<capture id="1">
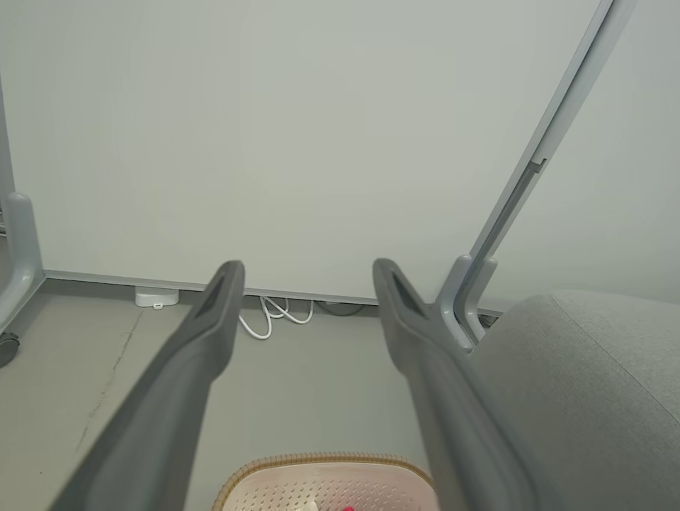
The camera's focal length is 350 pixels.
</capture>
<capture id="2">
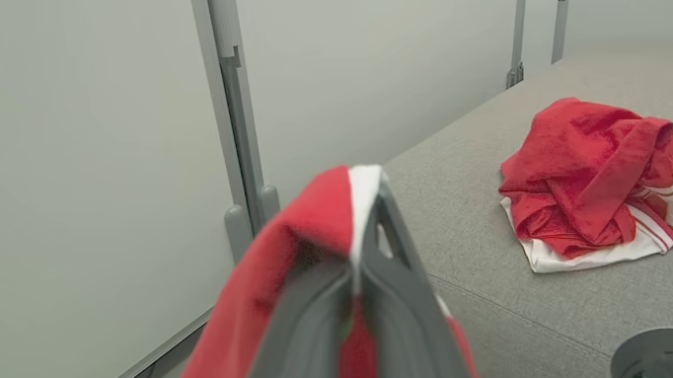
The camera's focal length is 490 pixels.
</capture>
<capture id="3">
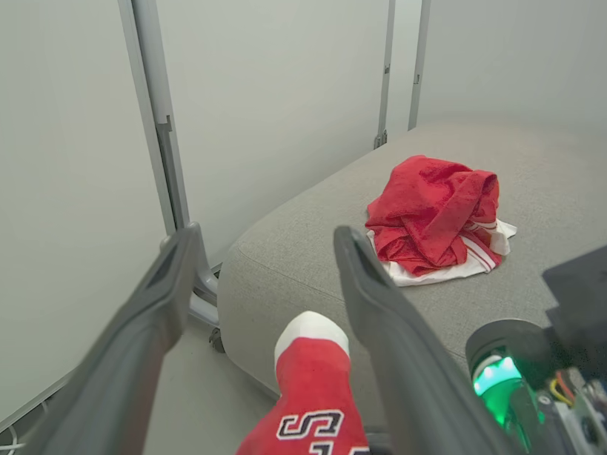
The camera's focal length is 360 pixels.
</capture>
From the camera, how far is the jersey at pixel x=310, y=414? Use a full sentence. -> The jersey at pixel x=310, y=414 has a depth from the camera of 143 mm.
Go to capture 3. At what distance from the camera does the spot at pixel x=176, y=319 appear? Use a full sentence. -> In camera coordinates, the spot at pixel x=176, y=319 has a depth of 82 mm.
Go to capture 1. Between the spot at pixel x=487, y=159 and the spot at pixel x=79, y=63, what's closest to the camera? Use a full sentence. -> For the spot at pixel x=487, y=159 versus the spot at pixel x=79, y=63, closer to the camera is the spot at pixel x=79, y=63.
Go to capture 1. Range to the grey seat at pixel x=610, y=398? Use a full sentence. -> The grey seat at pixel x=610, y=398 is at a depth of 456 mm.
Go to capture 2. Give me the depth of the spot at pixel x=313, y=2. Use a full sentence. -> Relative to the camera, the spot at pixel x=313, y=2 sits at a depth of 848 mm.
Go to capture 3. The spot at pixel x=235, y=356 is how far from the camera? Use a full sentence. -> The estimated depth of the spot at pixel x=235, y=356 from the camera is 651 mm.
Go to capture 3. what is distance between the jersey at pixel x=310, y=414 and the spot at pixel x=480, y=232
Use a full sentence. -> Between the jersey at pixel x=310, y=414 and the spot at pixel x=480, y=232, the distance is 425 mm.
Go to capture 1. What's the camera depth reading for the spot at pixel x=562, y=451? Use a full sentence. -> Along the camera's viewing axis, the spot at pixel x=562, y=451 is 489 mm out.
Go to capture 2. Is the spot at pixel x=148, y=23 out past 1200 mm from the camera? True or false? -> false
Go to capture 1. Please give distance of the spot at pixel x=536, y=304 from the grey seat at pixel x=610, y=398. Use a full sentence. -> Measured in 3D, the distance from the spot at pixel x=536, y=304 to the grey seat at pixel x=610, y=398 is 185 mm.
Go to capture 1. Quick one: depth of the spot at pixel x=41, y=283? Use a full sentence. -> From where the picture was taken, the spot at pixel x=41, y=283 is about 658 mm away.
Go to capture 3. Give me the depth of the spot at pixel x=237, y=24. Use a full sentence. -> Measured from the camera, the spot at pixel x=237, y=24 is 799 mm away.
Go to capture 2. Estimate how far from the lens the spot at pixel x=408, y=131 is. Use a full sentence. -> From where the picture was taken, the spot at pixel x=408, y=131 is about 1206 mm away.
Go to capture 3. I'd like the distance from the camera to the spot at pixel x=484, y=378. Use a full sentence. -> The distance from the camera to the spot at pixel x=484, y=378 is 173 mm.
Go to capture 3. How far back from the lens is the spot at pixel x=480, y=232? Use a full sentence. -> In camera coordinates, the spot at pixel x=480, y=232 has a depth of 493 mm.
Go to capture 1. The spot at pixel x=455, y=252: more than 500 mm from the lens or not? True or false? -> true
